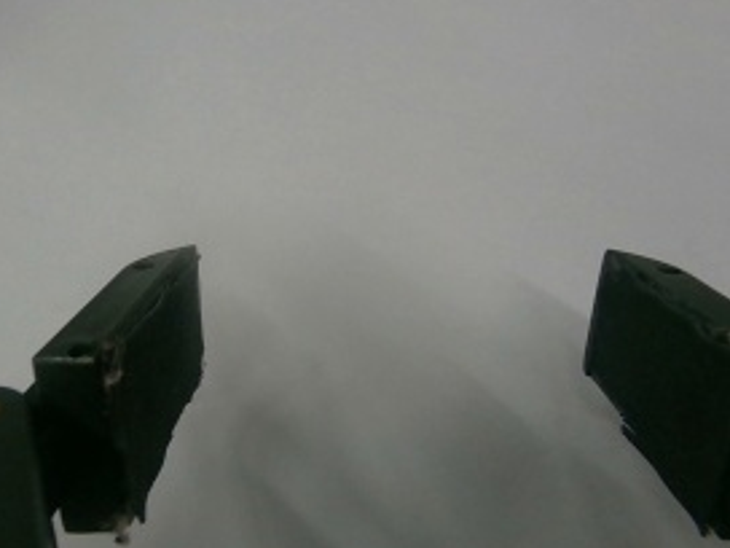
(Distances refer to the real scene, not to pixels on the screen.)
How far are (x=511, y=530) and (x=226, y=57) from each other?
0.540 feet

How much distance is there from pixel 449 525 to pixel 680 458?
51mm

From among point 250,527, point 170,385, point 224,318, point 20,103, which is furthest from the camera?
point 20,103

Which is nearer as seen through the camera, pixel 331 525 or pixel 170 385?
pixel 170 385

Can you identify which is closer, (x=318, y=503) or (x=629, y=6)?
(x=318, y=503)

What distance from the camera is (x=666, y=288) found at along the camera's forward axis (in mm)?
85

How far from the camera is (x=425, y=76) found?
196 mm

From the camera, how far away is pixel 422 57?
0.665 feet

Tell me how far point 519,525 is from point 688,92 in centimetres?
16.1

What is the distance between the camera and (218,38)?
0.200 metres

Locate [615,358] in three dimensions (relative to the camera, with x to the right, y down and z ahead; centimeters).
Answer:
(4.0, 1.3, 9.5)

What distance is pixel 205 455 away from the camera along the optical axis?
0.120 metres

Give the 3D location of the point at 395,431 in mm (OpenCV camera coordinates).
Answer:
(6, 34, 126)

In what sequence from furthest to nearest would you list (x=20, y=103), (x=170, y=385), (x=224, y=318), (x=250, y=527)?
(x=20, y=103) > (x=224, y=318) > (x=250, y=527) > (x=170, y=385)

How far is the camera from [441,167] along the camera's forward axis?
172 millimetres

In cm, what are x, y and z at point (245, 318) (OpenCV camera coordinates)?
(-2.9, 1.0, 13.8)

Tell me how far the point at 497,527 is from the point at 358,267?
0.220ft

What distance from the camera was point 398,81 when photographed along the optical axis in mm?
194

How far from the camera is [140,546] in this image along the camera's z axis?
0.109 m

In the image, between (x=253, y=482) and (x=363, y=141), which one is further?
(x=363, y=141)

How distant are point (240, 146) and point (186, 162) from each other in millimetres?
16

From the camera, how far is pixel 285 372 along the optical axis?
132 mm

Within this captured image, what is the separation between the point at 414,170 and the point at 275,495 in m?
0.097
